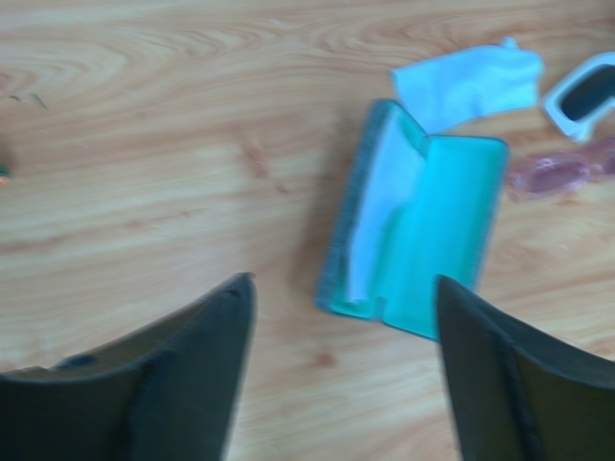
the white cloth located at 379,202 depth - 30 centimetres
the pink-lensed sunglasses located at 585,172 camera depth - 34 centimetres
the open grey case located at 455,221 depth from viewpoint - 31 centimetres
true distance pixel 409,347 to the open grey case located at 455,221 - 11 centimetres
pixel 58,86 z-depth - 33 centimetres
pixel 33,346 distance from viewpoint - 32 centimetres
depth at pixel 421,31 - 36 centimetres
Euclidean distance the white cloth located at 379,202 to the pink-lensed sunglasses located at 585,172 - 20 centimetres
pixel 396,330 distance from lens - 34 centimetres
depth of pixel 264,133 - 34 centimetres
